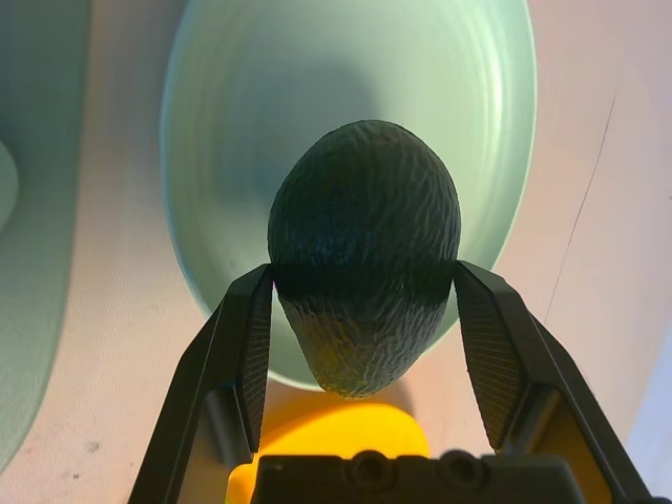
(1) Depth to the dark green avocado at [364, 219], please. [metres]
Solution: 0.101 metres
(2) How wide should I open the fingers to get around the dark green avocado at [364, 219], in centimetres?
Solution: 5.2 centimetres
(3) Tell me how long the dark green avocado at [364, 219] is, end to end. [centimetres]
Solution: 8.2 centimetres
